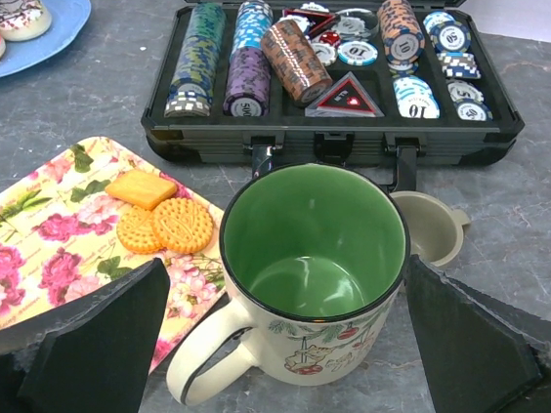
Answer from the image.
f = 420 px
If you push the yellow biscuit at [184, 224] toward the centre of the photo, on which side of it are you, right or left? Left
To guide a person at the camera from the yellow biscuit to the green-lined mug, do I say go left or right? Right
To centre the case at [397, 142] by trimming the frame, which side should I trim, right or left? Left
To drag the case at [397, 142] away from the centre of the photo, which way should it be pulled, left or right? Right
